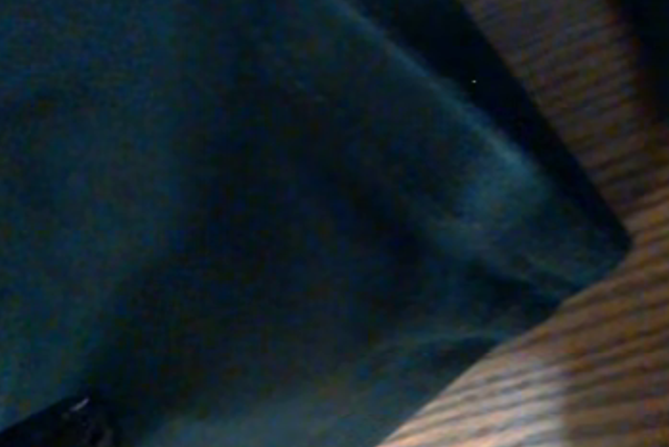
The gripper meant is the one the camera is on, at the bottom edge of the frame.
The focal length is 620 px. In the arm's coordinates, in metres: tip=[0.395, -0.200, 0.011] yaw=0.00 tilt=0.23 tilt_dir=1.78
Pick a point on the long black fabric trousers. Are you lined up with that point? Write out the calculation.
Long black fabric trousers: at (75, 150)
Spot straight below the gripper: (397, 381)
Error right in the image ≈ -0.056 m
Error up in the image ≈ 0.041 m
Image right, in the arm's axes = (cos(yaw), sin(yaw)) = (cos(0.00), sin(0.00)) = (1.000, 0.000)
Image up, in the arm's axes = (-sin(yaw), cos(yaw)) = (0.000, 1.000)
Move = error right * image right + error up * image up = -0.056 * (1.000, 0.000) + 0.041 * (0.000, 1.000) = (-0.056, 0.041) m
Target = tip + move = (0.395, -0.200) + (-0.056, 0.041) = (0.339, -0.159) m
Distance to move = sqrt((-0.056)^2 + 0.041^2) = 0.069 m
Lined up (within 0.02 m)? 0.069 >= 0.02, so no
